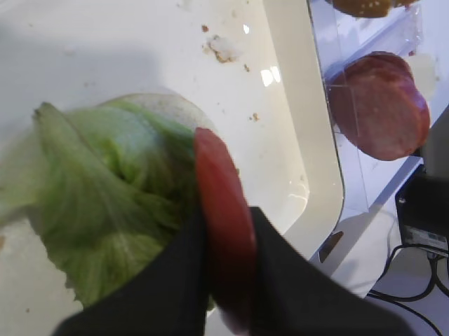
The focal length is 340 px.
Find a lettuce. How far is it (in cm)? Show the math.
Position in the image: (99, 211)
Opposite edges: (41, 238), (163, 115)
Size in pixels = √((163 - 41)² + (238 - 115)²) = 173 px
Physical size ≈ 6.6 cm
Distance from the camera = focal length · physical size / size in pixels = 340 · 6.6 / 173 = 13.0 cm
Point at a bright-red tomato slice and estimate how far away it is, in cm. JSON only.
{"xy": [223, 211], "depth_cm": 9.7}
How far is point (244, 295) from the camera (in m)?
0.10
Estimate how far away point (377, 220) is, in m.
0.44
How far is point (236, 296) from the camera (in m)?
0.10
